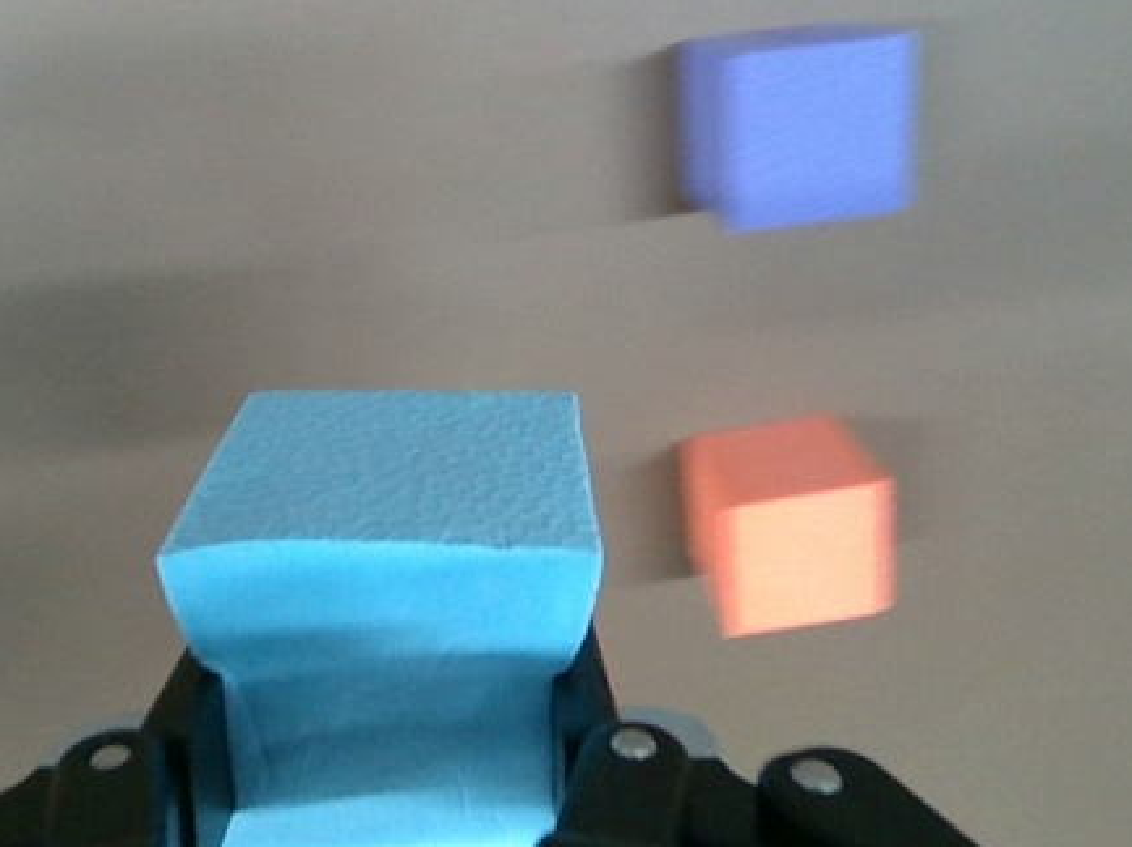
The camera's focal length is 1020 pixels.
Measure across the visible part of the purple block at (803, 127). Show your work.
True span: about 9.0 cm
Edges: (672, 136), (917, 120)
Apparent span = sqrt((917 - 672)^2 + (136 - 120)^2) = 246 px
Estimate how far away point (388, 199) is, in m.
0.394
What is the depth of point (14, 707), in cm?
46.6
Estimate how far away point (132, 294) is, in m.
0.402
